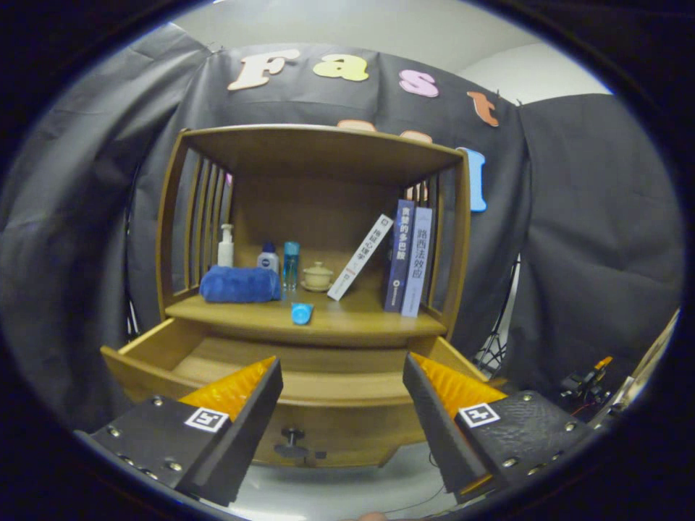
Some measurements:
Q1. Point to the drawer.
A1. (x=287, y=359)

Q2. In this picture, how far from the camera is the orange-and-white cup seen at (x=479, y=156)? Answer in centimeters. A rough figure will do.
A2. not in the image

Q3. Which is closer to the camera if you compare the lidded cup and point (x=518, y=158)?
A3. lidded cup

Q4. what depth is the white pump bottle at
Answer in centimeters. A rough figure will do.
A4. 60

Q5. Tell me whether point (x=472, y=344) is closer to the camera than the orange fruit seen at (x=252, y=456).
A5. can't see any orange fruit

Q6. Which object, point (x=172, y=391) or the wooden cabinet seen at (x=317, y=239), has more distance to the camera?
A6. wooden cabinet seen at (x=317, y=239)

